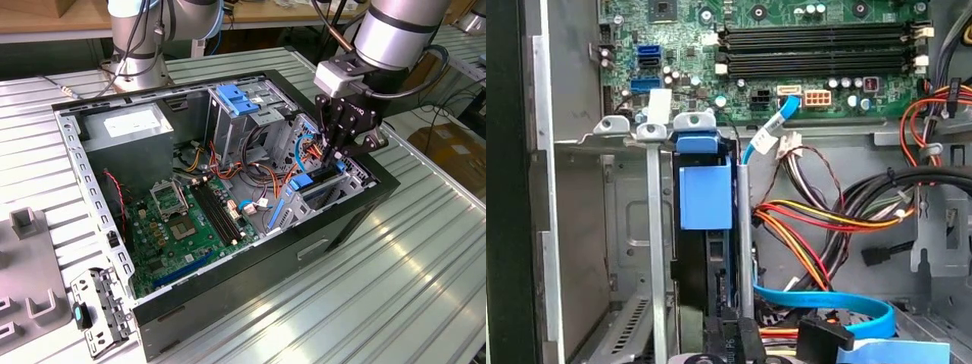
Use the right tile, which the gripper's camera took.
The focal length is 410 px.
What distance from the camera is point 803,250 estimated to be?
0.257 m

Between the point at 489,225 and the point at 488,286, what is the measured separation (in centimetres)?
2.3

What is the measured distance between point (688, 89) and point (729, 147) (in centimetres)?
14.3

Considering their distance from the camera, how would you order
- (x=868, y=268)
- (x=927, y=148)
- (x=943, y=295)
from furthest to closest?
(x=868, y=268)
(x=943, y=295)
(x=927, y=148)

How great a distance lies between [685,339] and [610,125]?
95 mm

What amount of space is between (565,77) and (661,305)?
150mm

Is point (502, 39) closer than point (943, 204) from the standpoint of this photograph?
Yes

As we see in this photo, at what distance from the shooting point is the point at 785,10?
30.0 cm

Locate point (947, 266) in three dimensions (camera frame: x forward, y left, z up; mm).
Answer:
(269, -141, -55)

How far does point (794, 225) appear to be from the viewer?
311 mm

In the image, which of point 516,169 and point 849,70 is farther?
point 849,70

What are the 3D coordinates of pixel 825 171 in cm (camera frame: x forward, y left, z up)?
(31.6, -7.4, 0.8)

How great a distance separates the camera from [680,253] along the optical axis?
0.555ft

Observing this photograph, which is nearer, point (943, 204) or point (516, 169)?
point (516, 169)

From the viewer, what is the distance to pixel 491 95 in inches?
5.70

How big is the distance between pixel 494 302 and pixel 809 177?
23.1 cm

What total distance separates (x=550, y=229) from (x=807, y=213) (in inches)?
6.07

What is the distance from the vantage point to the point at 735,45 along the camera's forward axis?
0.295 m

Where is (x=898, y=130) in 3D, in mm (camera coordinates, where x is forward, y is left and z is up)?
(311, -127, 39)

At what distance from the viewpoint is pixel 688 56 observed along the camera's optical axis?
29.8 centimetres

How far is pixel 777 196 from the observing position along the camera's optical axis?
12.42 inches

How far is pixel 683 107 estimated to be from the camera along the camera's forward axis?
301 mm

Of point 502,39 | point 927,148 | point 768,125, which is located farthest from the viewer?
point 927,148
